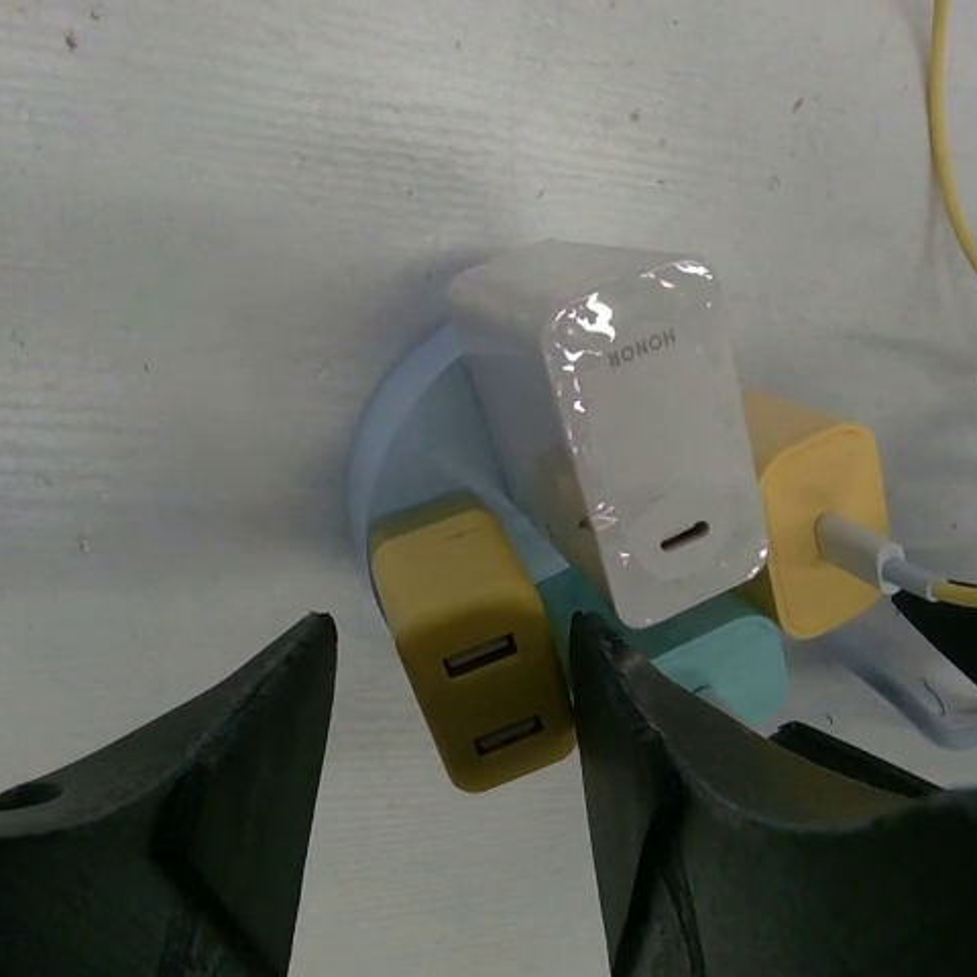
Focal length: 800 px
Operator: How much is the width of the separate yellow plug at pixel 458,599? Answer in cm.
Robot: 2.5cm or so.
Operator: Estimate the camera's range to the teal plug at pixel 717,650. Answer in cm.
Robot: It's roughly 15.1cm from the lens.
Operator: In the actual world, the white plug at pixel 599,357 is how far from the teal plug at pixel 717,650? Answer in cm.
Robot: Somewhere around 6.9cm.
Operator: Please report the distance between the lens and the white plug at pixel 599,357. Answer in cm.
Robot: Maybe 11.0cm.
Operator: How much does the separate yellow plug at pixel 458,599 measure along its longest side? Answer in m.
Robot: Approximately 0.057m.
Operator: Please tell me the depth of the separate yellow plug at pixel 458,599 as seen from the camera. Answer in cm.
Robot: The separate yellow plug at pixel 458,599 sits about 13.4cm away.
